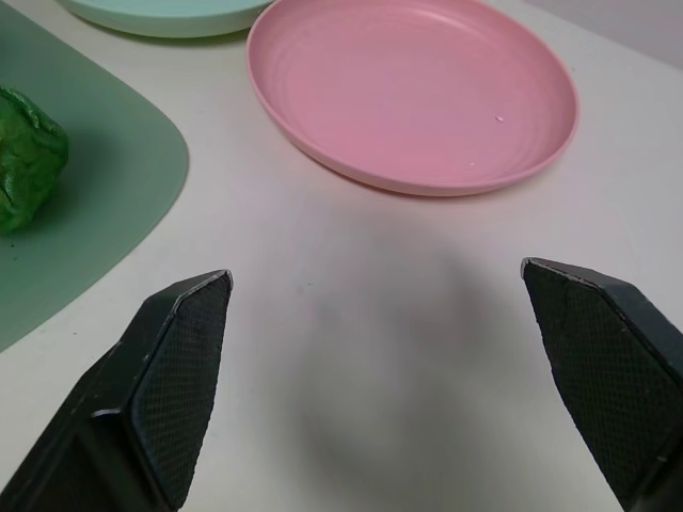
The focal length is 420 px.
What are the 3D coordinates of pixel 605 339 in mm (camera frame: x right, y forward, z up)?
(46, 71, -14)

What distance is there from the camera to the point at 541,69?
0.267 metres

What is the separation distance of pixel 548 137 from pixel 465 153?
0.050 metres

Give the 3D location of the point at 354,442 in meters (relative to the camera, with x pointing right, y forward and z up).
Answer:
(0.006, 0.143, -0.064)

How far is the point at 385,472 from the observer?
5.48 inches

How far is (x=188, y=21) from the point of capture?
0.796 feet

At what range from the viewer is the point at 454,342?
16.8 centimetres

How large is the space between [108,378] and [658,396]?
0.262ft

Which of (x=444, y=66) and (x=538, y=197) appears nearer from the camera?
(x=538, y=197)

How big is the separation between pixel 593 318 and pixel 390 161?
0.159 meters

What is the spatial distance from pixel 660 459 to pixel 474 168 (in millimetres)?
180

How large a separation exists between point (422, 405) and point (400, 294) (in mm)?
47

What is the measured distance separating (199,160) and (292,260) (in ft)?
0.247

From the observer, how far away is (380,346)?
0.165 metres

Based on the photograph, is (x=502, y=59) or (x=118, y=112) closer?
(x=118, y=112)

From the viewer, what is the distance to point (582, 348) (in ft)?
0.256

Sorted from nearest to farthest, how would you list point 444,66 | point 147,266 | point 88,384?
point 88,384 → point 147,266 → point 444,66

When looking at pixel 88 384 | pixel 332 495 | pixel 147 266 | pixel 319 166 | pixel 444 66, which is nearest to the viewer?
pixel 88 384

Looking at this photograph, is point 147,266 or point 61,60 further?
point 61,60

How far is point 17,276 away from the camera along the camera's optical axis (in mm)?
160

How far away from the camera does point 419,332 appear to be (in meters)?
0.170

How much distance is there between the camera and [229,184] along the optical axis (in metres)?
0.205

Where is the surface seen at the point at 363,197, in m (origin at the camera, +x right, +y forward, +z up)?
(0.014, 0.210, 0.029)
